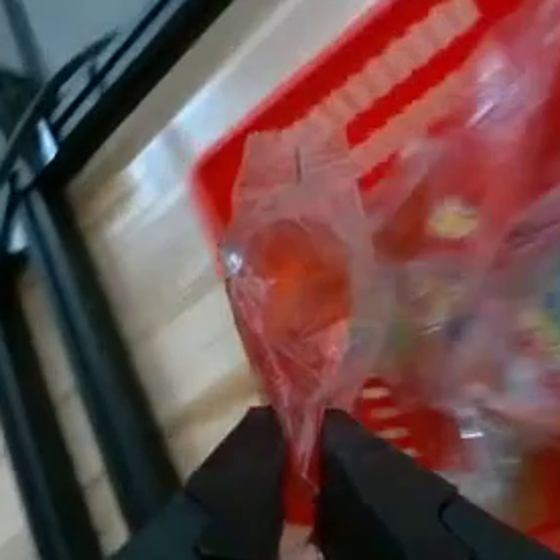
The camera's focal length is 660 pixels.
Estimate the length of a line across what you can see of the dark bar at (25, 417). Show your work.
Physical size ~ 2.7 cm
Edge pixels: (1, 425), (54, 410)
Size in pixels = sqrt((54 - 1)**2 + (425 - 410)**2) = 55 px
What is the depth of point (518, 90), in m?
0.16
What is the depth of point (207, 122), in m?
0.29
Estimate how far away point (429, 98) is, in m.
0.19
